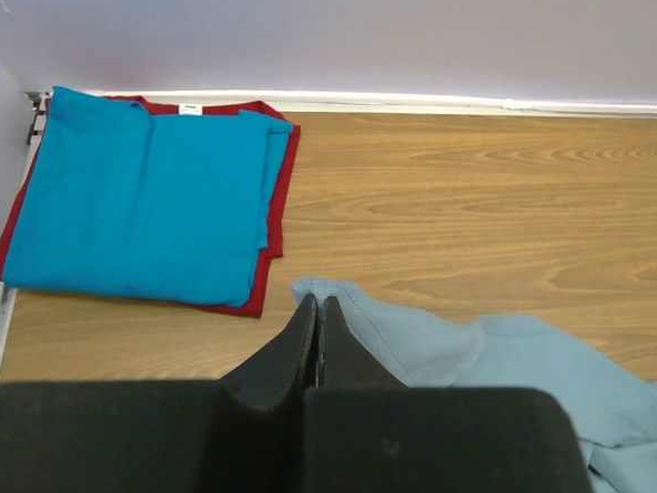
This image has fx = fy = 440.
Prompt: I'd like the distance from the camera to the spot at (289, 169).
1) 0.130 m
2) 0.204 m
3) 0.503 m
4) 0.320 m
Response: 3

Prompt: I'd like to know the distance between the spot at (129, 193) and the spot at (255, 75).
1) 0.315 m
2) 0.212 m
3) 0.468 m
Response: 2

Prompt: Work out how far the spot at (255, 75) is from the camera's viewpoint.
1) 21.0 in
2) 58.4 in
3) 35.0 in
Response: 1

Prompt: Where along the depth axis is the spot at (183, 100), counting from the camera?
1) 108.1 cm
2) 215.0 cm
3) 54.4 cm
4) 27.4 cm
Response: 3

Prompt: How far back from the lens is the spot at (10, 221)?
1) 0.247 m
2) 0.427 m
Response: 2

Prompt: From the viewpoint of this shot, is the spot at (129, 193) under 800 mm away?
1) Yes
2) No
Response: 1

